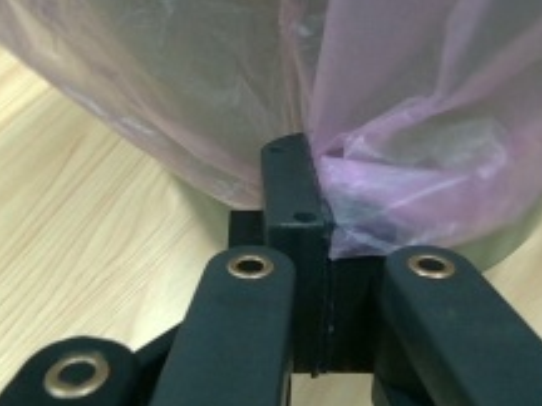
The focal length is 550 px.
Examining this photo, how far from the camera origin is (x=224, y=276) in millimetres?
76

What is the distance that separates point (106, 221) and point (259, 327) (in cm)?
19.4

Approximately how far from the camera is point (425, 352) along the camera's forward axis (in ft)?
0.22

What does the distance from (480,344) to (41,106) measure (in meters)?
0.31

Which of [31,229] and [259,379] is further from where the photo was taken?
[31,229]

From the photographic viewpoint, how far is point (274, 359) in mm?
61

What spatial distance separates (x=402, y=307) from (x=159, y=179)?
19.9 centimetres

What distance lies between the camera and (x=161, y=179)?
258mm

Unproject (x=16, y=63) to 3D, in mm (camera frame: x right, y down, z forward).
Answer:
(-169, -93, 354)

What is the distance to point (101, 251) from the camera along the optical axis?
0.24 metres

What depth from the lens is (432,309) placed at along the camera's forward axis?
0.07 m

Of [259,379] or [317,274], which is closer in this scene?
[259,379]

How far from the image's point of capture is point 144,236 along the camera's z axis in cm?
23.7

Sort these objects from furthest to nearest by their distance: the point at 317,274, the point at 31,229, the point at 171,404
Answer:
the point at 31,229 > the point at 317,274 > the point at 171,404

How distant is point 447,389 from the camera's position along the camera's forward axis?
61 millimetres

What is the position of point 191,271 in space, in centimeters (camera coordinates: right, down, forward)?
(-3.2, 2.8, 22.1)

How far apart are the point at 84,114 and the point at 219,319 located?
26.4cm

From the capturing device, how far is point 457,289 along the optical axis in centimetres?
7.4

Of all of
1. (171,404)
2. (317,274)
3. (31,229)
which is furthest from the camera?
(31,229)

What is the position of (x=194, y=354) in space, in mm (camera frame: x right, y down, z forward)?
(-9, 17, 61)

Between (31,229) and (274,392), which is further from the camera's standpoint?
(31,229)

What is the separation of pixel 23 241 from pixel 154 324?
0.275 feet

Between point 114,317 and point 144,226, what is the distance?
0.04m
